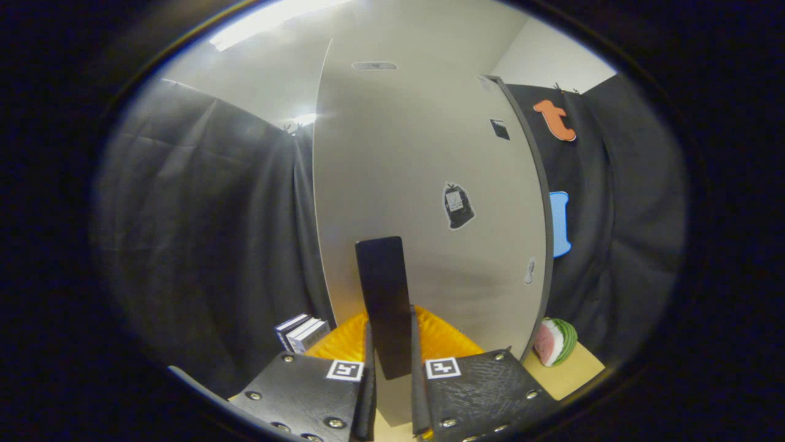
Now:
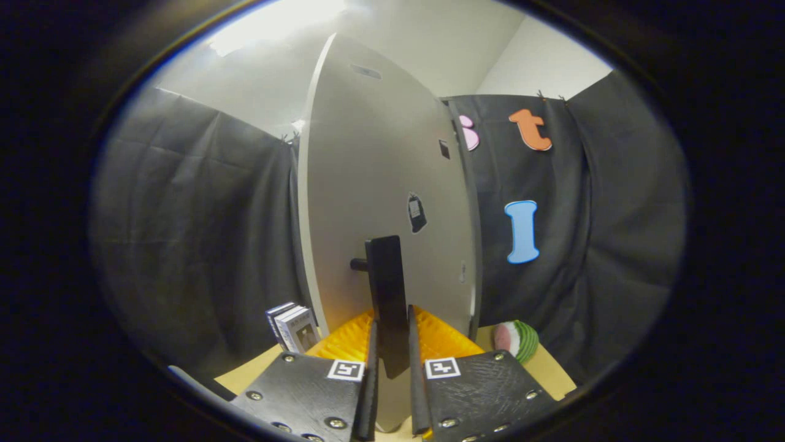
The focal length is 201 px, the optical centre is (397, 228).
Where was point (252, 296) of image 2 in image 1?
[256, 308]
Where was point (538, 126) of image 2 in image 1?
[562, 117]
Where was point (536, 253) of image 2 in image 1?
[568, 246]
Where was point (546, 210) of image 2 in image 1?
[575, 202]
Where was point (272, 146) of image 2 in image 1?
[274, 136]
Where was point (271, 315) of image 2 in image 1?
[282, 332]
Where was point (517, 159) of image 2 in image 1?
[546, 149]
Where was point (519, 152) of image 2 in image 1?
[547, 142]
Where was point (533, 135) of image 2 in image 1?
[558, 126]
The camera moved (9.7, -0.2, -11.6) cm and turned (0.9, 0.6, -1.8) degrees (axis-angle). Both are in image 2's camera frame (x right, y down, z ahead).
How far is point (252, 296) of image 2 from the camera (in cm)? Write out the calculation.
In image 1: (256, 308)
Lens distortion: too large to triangulate
Estimated depth: about 69.4 cm
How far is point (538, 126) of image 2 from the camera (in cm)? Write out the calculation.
In image 1: (562, 117)
Lens distortion: too large to triangulate
Estimated depth: about 69.4 cm
